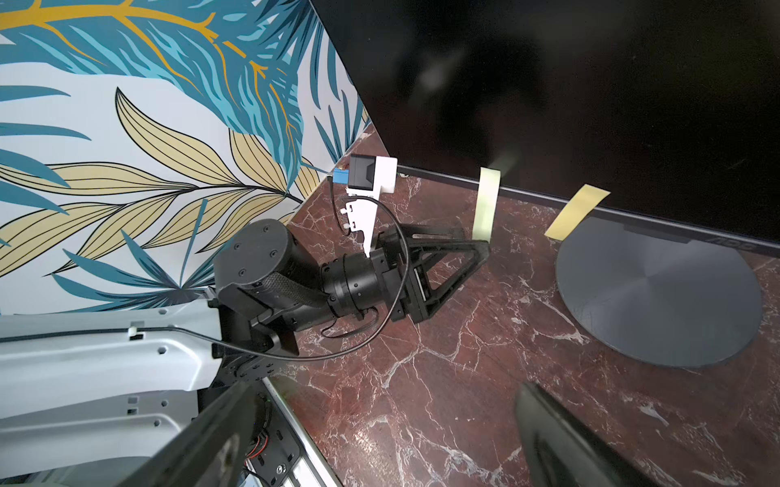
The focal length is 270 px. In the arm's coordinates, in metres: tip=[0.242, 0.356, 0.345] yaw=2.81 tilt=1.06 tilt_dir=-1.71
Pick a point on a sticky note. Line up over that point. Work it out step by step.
Sticky note: at (488, 175)
Going straight down, the gripper lands at: (465, 417)
Error right in the image: about 0.069 m
Error up in the image: about 0.191 m
Image right, in the arm's axes = (cos(yaw), sin(yaw)) = (cos(2.81), sin(2.81)) = (-0.946, 0.326)
Image up, in the arm's axes = (-sin(yaw), cos(yaw)) = (-0.326, -0.946)
Move = error right * image right + error up * image up = 0.069 * (-0.946, 0.326) + 0.191 * (-0.326, -0.946) = (-0.128, -0.158) m
Target = tip + move = (0.242, 0.356) + (-0.128, -0.158) = (0.114, 0.198) m
Distance to move = sqrt((-0.128)^2 + (-0.158)^2) = 0.203 m
Lined up to begin with (within 0.02 m)? 0.203 >= 0.02, so no
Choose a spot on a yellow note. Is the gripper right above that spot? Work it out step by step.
Yellow note: at (589, 197)
Going straight down, the gripper lands at: (465, 417)
Error right in the image: about 0.144 m
Error up in the image: about 0.149 m
Image right, in the arm's axes = (cos(yaw), sin(yaw)) = (cos(2.81), sin(2.81)) = (-0.946, 0.326)
Image up, in the arm's axes = (-sin(yaw), cos(yaw)) = (-0.326, -0.946)
Move = error right * image right + error up * image up = 0.144 * (-0.946, 0.326) + 0.149 * (-0.326, -0.946) = (-0.185, -0.094) m
Target = tip + move = (0.242, 0.356) + (-0.185, -0.094) = (0.057, 0.262) m
Distance to move = sqrt((-0.185)^2 + (-0.094)^2) = 0.208 m
Lined up (within 0.02 m)? 0.208 >= 0.02, so no
